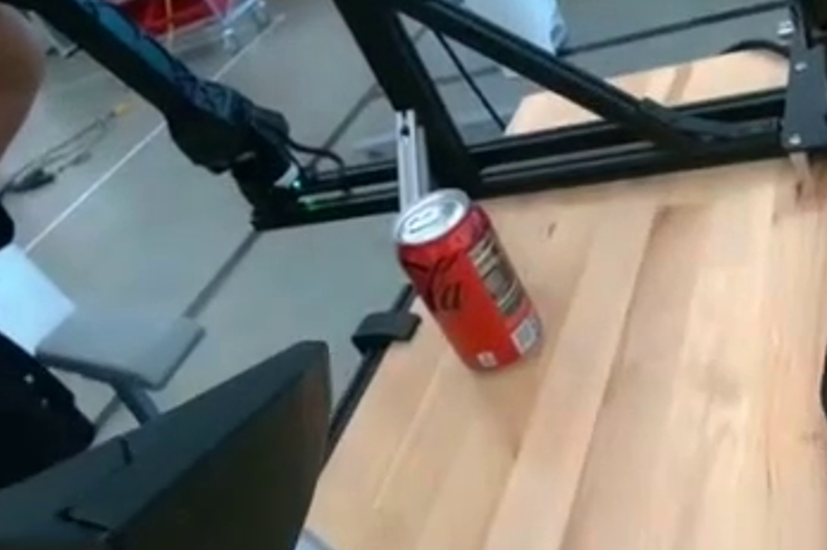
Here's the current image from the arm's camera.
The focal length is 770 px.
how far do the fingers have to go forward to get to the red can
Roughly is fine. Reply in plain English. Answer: Along where the gripper points, the separation between its tips and the red can is 35 centimetres.
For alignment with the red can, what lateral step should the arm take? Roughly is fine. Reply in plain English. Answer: The off-center distance of the red can from the gripper centerline is 5 centimetres to the left.
